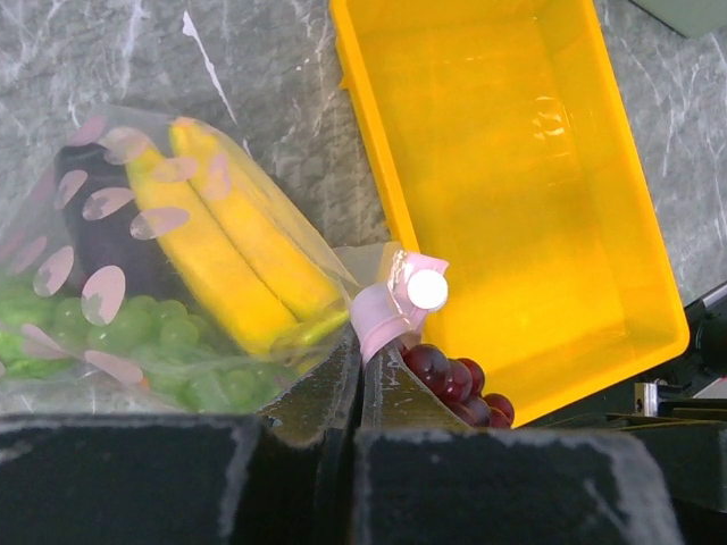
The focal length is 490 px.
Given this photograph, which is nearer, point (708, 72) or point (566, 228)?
point (566, 228)

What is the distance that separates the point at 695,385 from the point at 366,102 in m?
0.440

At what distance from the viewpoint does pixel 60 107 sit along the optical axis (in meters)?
0.377

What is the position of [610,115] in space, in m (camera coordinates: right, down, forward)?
(0.228, -0.145, 0.438)

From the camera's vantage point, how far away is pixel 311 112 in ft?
1.394

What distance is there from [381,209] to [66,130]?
0.249 m

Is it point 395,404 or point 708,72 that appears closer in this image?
point 395,404

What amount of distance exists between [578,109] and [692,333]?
0.264m

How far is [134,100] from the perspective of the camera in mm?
390

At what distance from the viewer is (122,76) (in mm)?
390

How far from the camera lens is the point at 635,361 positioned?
1.369ft

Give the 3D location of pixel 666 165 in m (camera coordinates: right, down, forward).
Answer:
(0.336, -0.119, 0.522)

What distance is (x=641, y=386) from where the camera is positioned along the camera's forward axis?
0.208 m

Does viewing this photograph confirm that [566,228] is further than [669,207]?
No

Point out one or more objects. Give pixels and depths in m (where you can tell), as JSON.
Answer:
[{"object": "yellow tray", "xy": [546, 170], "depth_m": 0.478}, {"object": "eggplant", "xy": [109, 244]}, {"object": "counter", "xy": [1, 68], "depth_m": 0.369}]

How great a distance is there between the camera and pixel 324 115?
1.403 feet

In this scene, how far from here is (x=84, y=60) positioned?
0.384m

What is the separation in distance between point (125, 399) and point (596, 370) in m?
0.381
